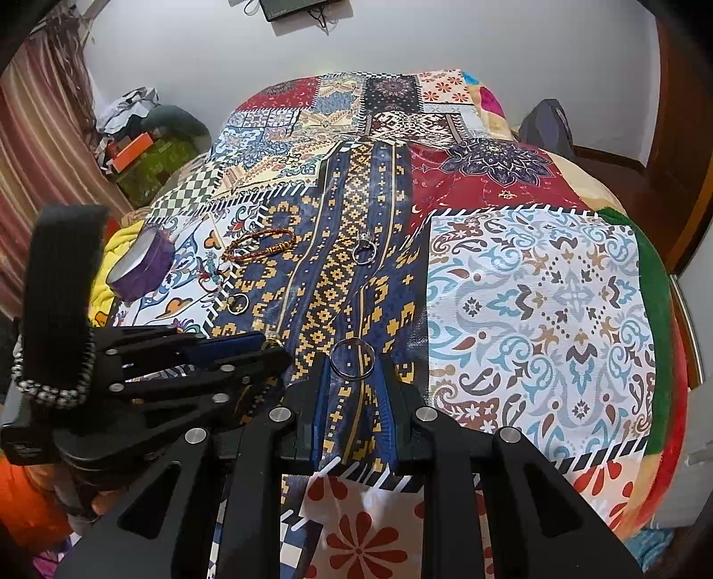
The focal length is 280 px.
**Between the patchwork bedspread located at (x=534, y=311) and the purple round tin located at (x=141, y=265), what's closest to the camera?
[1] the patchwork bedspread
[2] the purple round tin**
1

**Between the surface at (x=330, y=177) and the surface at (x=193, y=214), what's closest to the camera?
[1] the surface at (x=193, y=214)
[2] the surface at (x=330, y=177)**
2

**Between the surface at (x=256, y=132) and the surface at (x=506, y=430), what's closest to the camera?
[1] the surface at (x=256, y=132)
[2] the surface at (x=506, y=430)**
2

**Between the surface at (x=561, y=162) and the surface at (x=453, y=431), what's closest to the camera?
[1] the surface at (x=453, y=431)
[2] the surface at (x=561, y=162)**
1

